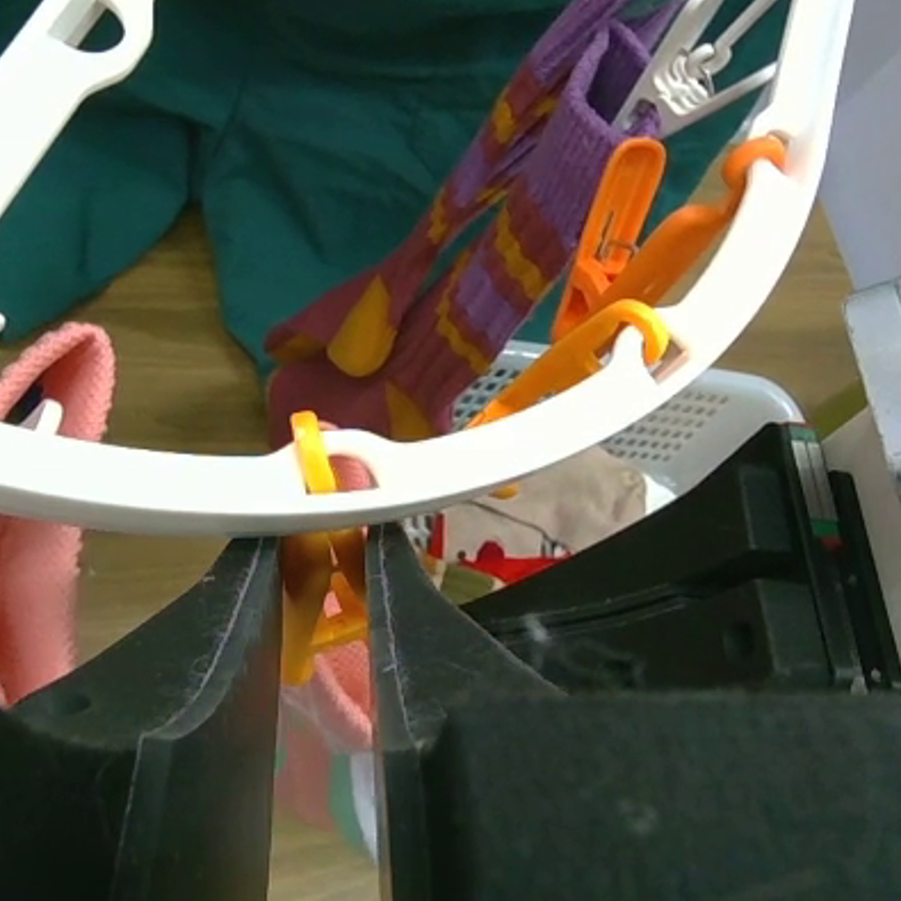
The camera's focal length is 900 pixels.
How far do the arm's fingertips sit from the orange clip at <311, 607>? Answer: 1.2 cm
